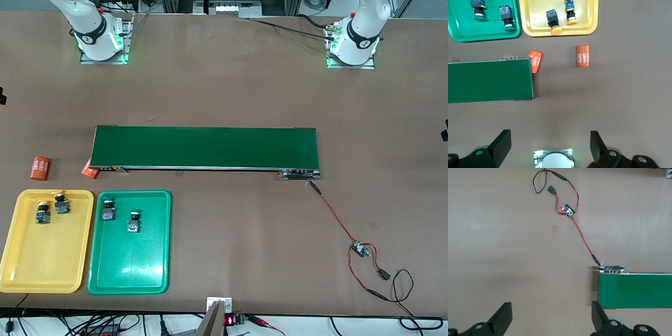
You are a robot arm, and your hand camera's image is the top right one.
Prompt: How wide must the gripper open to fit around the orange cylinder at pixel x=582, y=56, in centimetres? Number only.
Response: 4.5

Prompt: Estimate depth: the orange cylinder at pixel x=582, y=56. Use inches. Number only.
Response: 19.6

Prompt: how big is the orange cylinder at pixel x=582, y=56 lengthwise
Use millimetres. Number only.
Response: 78

